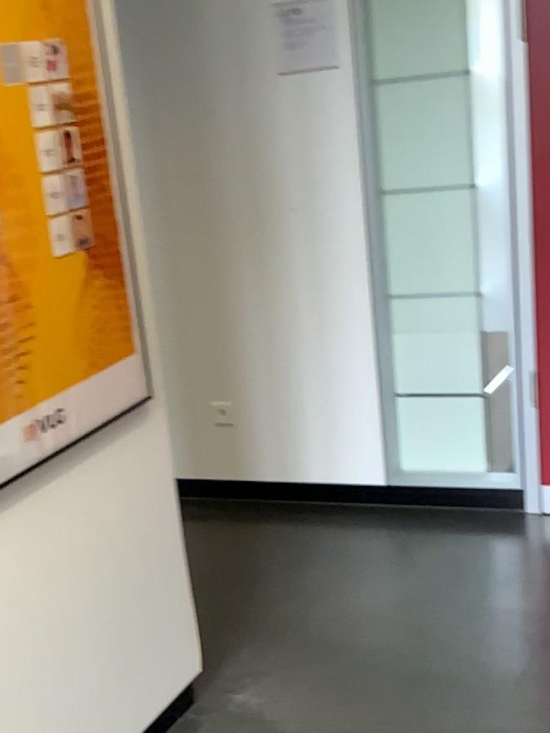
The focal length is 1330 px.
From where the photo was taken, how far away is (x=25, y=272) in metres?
2.64

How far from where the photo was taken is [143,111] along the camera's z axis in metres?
4.65

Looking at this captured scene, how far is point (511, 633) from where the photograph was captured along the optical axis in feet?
11.9

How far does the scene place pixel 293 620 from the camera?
3.82 metres

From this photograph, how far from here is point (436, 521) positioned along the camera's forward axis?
446 centimetres

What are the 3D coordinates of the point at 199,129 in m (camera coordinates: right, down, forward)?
(-0.26, -0.81, 4.63)

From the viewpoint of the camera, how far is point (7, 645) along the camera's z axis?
259 centimetres

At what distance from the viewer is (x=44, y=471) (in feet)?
8.94

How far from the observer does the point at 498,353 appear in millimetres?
4497

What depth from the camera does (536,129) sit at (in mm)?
4196

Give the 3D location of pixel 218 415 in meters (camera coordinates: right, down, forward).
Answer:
(-0.21, 0.18, 4.88)

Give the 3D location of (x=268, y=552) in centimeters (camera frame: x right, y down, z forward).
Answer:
(-2, 61, 437)
